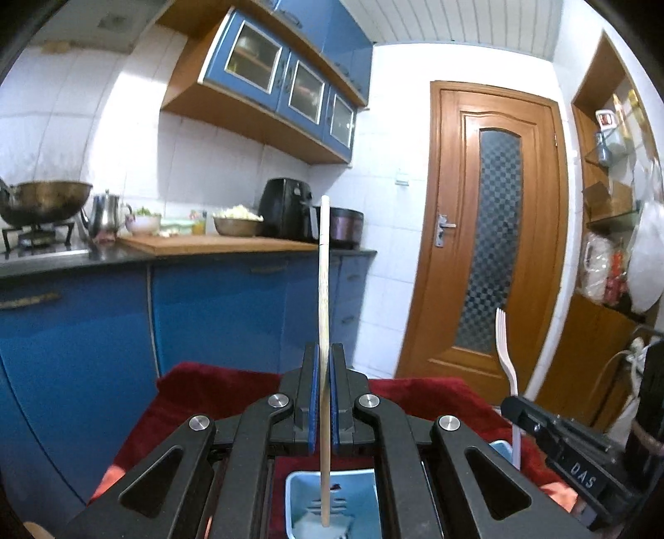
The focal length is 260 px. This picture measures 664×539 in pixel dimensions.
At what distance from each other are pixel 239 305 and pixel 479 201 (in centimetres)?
128.3

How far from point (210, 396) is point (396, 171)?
1446 mm

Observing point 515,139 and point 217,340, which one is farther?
point 515,139

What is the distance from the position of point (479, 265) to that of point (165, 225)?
147.8cm

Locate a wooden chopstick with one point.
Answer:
[324, 281]

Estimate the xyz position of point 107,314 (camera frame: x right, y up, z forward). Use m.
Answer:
(-0.417, -0.059, 0.353)

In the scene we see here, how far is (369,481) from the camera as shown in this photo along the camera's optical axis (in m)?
0.15

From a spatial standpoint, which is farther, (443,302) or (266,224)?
(443,302)

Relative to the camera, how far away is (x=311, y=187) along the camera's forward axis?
1.64m

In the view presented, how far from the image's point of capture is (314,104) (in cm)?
103.6

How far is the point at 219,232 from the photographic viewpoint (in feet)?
2.91

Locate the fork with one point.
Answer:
[505,348]

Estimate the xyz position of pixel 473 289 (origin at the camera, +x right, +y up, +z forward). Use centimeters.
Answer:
(80.6, -3.1, 124.1)

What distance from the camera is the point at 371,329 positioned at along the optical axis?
155.5 cm

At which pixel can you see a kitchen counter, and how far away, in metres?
(187, 249), 0.478 metres

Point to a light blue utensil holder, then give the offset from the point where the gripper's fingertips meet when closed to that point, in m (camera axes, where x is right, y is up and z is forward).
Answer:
(299, 497), offset (-0.019, -0.117, 0.004)

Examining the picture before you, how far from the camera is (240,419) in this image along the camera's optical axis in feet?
0.23

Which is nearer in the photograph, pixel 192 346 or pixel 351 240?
pixel 192 346

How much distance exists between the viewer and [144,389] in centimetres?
43.7

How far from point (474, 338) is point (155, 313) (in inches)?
57.97

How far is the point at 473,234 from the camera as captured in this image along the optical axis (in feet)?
3.95
